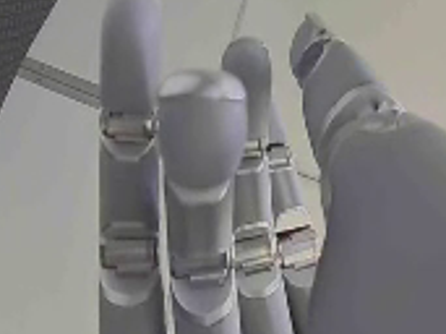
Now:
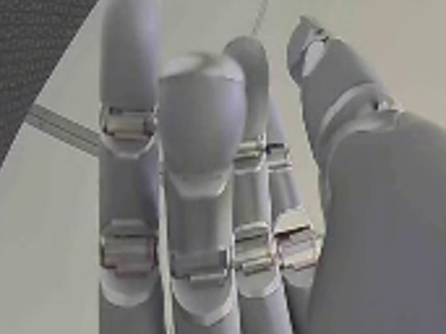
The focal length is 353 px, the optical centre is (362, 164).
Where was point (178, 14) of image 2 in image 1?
out of view
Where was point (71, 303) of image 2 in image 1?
[74, 252]
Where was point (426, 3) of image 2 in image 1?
out of view
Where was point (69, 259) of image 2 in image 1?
[70, 208]
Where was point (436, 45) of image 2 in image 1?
out of view
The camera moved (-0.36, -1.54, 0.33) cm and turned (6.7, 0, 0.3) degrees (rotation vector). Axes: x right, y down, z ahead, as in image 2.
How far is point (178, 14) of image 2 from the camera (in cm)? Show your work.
Match in image 1: out of view, so can't triangulate
Estimated depth ≈ 105.8 cm
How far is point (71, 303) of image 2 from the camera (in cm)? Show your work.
Match in image 1: (74, 252)
Lens distortion: too large to triangulate
Estimated depth ≈ 71.6 cm
